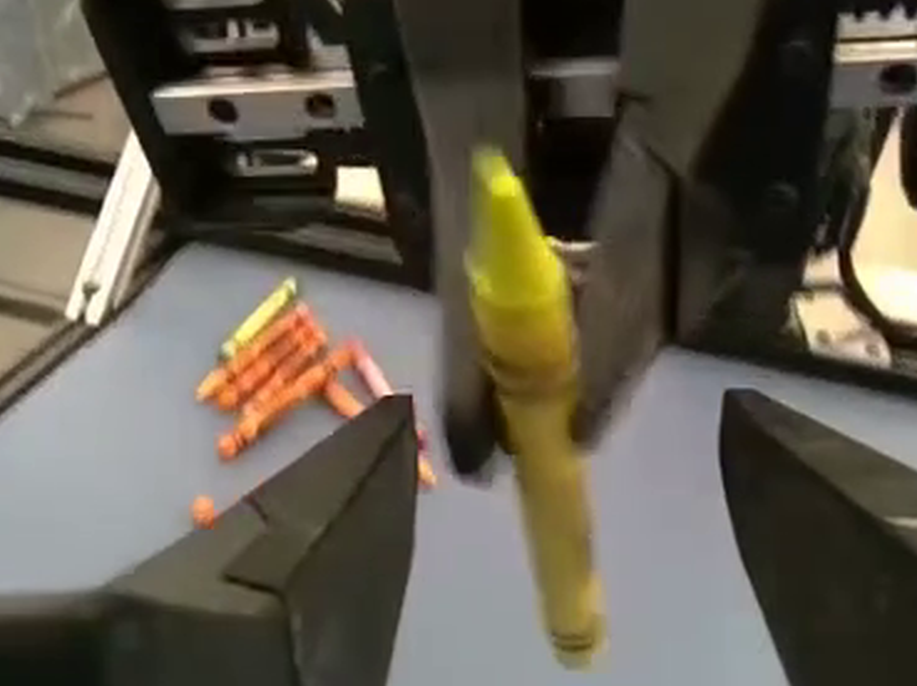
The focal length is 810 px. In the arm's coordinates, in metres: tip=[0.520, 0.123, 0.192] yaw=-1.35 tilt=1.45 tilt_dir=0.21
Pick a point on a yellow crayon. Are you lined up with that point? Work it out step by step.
Yellow crayon: pixel (530, 379)
Where the gripper would land if it went straight down: (564, 438)
Error right in the picture ≈ -0.008 m
Error up in the picture ≈ -0.013 m (as if seen from straight overhead; perspective puts the point's pixel above the landing spot)
Picture right, in the arm's axes = (cos(yaw), sin(yaw)) = (cos(-1.35), sin(-1.35)) = (0.219, -0.976)
Picture up, in the arm's axes = (-sin(yaw), cos(yaw)) = (0.976, 0.219)
Move = error right * picture right + error up * picture up = -0.008 * (0.219, -0.976) + (-0.013) * (0.976, 0.219) = (-0.014, 0.005) m
New position = tip + move = (0.520, 0.123) + (-0.014, 0.005) = (0.506, 0.128) m
Distance to move = sqrt((-0.014)^2 + 0.005^2) = 0.015 m
Lined up (within 0.02 m)? 0.015 < 0.02, so yes
